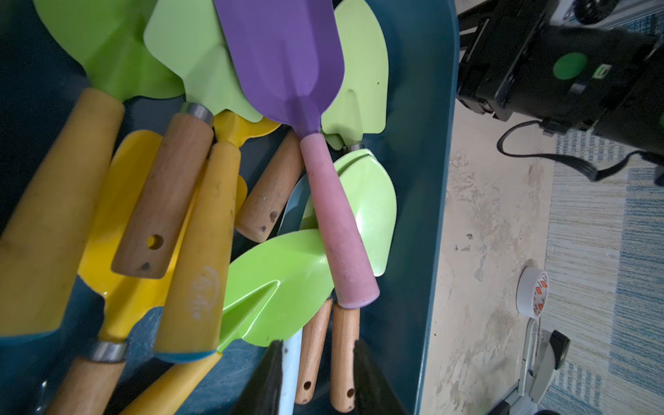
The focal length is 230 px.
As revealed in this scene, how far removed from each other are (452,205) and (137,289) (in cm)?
33.7

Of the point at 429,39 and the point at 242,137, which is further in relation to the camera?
the point at 429,39

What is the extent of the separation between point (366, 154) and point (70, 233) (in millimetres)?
165

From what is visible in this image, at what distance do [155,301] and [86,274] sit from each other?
0.114 feet

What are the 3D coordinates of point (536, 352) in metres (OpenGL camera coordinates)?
(0.442, -0.291, -0.476)

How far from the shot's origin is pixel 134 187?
0.403ft

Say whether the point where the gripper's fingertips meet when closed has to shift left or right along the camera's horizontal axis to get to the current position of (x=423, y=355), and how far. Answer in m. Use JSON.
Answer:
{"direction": "right", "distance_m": 0.077}

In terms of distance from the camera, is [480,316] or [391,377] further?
[480,316]

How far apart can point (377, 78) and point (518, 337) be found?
59.9cm

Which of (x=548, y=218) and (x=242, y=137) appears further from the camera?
(x=548, y=218)

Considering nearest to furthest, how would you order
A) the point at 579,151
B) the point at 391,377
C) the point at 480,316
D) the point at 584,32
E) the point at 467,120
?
the point at 584,32 < the point at 391,377 < the point at 467,120 < the point at 480,316 < the point at 579,151

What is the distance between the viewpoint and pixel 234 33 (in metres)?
0.133

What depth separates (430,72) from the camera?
18.6 cm

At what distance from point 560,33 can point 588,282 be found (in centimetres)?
59.3

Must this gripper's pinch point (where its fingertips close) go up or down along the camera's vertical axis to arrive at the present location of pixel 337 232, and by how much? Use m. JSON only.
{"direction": "up", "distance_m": 0.033}

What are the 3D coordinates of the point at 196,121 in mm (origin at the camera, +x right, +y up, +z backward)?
(-68, 41, -127)

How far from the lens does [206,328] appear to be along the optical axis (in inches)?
4.02

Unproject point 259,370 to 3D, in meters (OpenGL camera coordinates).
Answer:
(-0.020, -0.050, -0.074)

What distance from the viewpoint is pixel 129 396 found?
0.466 ft

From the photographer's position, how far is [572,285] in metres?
0.509

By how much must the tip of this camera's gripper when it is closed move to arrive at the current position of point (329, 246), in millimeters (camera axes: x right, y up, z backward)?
(4, 25, -47)

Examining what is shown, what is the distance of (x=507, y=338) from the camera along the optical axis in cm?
46.0

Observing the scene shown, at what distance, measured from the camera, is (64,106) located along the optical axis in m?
0.115

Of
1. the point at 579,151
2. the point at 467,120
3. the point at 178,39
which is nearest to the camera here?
the point at 178,39

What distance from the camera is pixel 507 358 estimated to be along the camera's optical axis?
46.9cm

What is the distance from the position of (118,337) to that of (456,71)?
0.868 feet

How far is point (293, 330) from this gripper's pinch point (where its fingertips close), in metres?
0.093
